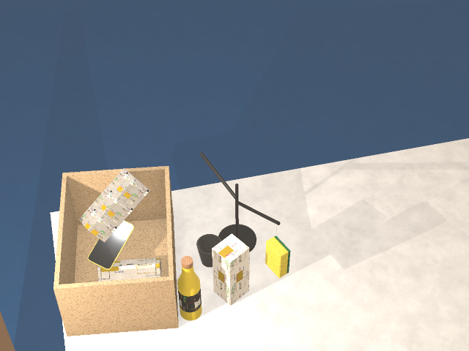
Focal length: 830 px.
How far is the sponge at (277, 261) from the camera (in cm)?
232.0
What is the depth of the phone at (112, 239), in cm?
237.6
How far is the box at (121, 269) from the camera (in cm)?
226.6
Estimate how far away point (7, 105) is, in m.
4.007
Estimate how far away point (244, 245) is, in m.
2.193
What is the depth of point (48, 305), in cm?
321.6
